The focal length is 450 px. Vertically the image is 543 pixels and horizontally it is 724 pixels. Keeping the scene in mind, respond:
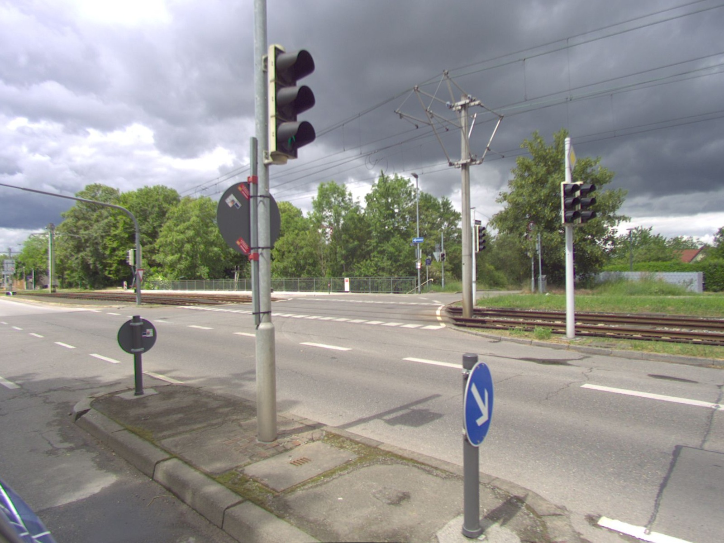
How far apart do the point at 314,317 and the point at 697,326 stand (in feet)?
39.7

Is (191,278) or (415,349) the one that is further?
(191,278)

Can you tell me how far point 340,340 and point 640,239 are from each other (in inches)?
2852

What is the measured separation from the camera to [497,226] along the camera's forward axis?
2856 cm

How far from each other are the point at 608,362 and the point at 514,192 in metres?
23.6

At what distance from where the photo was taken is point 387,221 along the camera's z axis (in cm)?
3864

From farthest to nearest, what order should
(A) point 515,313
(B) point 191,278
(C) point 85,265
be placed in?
(C) point 85,265 → (B) point 191,278 → (A) point 515,313

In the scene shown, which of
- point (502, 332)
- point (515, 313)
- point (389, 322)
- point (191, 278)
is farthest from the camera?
point (191, 278)

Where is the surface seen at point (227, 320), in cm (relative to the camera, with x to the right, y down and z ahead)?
(-542, 191, 1818)

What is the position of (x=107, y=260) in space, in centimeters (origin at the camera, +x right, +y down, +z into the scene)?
(-4050, -172, 7183)

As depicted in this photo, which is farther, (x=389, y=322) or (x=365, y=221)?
(x=365, y=221)

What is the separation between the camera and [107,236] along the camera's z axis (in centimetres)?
7244

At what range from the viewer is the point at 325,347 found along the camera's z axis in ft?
34.8

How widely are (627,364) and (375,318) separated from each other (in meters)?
9.67

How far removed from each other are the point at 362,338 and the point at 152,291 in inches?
2224

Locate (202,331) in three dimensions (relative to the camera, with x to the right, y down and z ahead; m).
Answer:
(-5.42, 1.96, 15.34)

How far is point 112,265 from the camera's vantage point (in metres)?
72.6

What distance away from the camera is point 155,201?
78.3m

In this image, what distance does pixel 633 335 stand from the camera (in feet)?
36.7

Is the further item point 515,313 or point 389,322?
point 515,313

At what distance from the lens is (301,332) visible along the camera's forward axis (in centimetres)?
1346

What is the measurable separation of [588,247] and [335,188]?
21001 mm

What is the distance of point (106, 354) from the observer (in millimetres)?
10625
